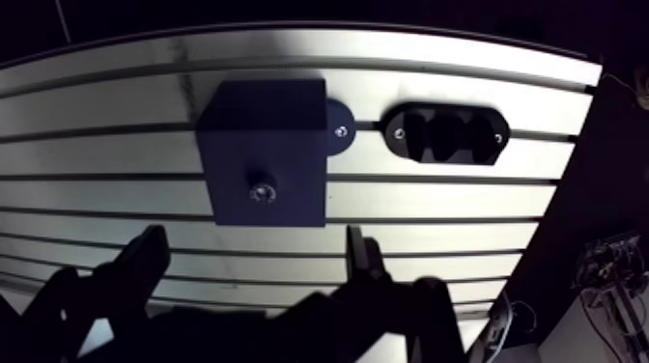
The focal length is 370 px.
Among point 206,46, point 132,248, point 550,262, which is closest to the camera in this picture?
point 132,248

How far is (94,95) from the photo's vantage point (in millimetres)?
252

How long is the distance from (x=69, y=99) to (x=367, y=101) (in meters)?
0.247

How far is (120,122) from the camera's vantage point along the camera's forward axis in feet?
0.883

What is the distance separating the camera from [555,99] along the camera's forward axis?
0.251 m

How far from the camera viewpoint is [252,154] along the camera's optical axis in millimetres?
209

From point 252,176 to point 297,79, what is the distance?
0.260 feet

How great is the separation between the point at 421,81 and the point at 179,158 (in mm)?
203

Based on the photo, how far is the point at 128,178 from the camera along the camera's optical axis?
31.2cm

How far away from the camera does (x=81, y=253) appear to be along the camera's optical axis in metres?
0.383

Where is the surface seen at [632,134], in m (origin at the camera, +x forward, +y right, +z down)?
(1.321, 1.528, -0.279)

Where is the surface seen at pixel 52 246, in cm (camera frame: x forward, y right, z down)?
(37.9, -34.3, 7.1)

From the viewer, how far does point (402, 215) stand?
334mm

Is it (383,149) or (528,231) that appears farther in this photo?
(528,231)

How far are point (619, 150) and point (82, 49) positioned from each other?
2025 mm

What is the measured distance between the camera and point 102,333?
0.497 metres

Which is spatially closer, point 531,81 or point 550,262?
point 531,81

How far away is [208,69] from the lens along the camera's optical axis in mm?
246

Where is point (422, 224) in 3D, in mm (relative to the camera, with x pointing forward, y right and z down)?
(343, 97, 31)

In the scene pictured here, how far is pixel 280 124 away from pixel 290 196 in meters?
0.048

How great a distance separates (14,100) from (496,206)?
0.470m

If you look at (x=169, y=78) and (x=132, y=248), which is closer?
(x=132, y=248)

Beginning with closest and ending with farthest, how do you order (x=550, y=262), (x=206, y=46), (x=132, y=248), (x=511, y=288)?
1. (x=132, y=248)
2. (x=206, y=46)
3. (x=550, y=262)
4. (x=511, y=288)
